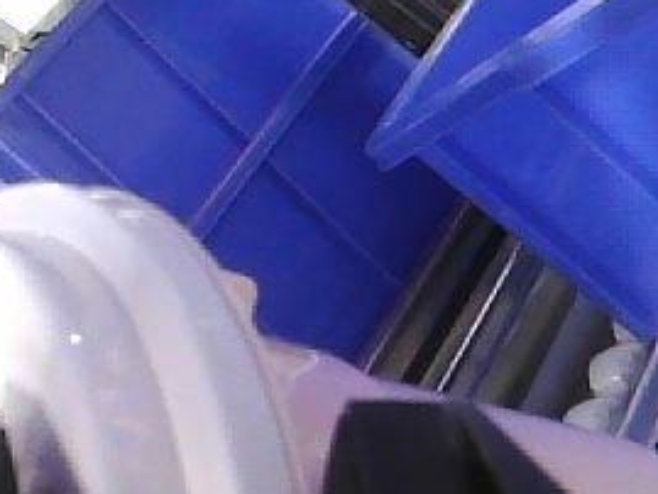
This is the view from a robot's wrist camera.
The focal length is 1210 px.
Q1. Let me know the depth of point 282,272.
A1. 826 millimeters

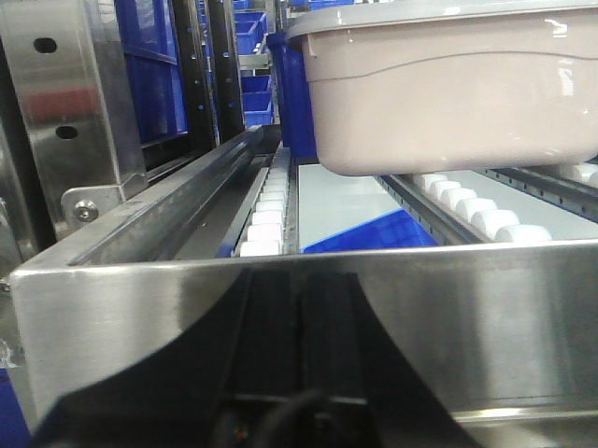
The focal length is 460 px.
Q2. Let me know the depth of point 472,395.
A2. 182 millimeters

